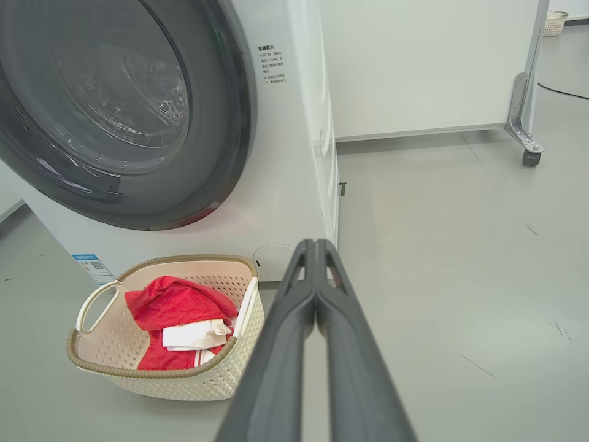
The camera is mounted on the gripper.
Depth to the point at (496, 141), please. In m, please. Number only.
1.005
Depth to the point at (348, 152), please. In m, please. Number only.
1.133
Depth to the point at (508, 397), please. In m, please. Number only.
0.395
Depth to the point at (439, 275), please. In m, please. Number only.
0.602
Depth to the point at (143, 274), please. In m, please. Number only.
0.569
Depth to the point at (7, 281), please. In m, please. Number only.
0.848
